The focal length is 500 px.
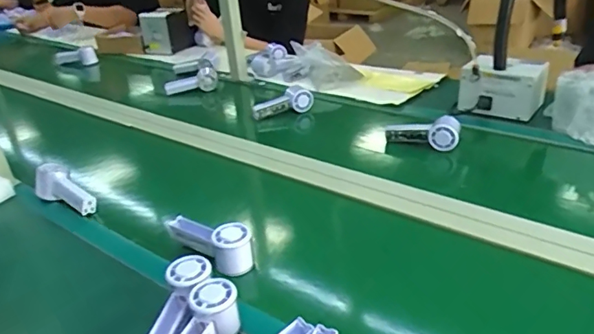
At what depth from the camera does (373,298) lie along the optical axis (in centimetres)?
172.9

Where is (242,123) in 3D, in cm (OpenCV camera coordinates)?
(-18.8, -15.0, 173.5)

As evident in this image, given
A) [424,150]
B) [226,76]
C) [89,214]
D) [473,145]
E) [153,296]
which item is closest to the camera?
[153,296]

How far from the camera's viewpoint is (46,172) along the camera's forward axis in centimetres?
99.0

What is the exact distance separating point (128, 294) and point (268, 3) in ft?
5.222

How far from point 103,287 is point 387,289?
1.125 meters

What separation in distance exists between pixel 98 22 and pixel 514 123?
1.932 m

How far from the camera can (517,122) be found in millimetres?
1150

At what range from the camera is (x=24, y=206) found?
1.002 meters

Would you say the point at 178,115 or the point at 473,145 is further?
the point at 178,115

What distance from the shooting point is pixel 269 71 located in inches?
62.98

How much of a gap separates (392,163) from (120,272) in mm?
637

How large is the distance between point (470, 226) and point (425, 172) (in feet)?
0.966

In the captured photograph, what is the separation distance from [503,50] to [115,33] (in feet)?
5.050

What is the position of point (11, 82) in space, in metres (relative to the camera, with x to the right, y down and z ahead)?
(-1.083, -0.320, 1.915)

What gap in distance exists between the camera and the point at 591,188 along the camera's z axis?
109.0cm

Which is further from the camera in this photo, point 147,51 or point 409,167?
point 147,51

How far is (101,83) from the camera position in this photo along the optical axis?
7.138 feet

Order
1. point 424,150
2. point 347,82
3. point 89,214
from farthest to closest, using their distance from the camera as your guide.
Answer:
point 347,82, point 424,150, point 89,214

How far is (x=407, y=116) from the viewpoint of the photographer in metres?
1.296

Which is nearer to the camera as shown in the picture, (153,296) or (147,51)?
(153,296)

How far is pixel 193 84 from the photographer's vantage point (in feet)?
4.965

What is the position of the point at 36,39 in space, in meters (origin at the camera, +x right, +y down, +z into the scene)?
(-1.192, -0.585, 2.311)
